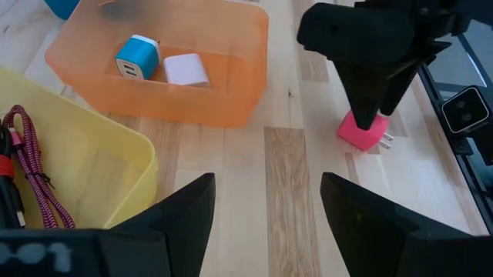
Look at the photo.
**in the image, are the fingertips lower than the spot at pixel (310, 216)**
No.

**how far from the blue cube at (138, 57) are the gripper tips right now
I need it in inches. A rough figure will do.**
9 inches.

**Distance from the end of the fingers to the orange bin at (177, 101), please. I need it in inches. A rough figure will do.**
6 inches.

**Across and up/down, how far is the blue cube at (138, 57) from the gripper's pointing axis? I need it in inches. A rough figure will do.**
5 inches to the left and 2 inches up.

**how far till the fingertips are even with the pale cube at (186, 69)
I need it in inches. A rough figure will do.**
7 inches.

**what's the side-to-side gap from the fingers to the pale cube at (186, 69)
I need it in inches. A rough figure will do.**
3 inches to the left.

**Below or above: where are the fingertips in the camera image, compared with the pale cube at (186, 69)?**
Below.

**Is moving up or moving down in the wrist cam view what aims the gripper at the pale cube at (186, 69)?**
Up.

